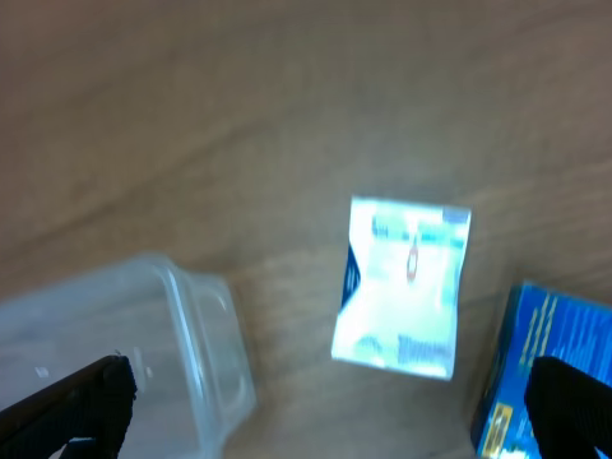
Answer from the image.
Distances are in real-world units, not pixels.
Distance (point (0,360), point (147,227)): 184 mm.
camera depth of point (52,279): 382 mm.
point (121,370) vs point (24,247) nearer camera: Point (121,370).
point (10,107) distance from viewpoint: 419 mm.
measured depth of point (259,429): 319 mm.
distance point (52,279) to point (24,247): 45 mm.
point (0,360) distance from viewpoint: 383 mm.
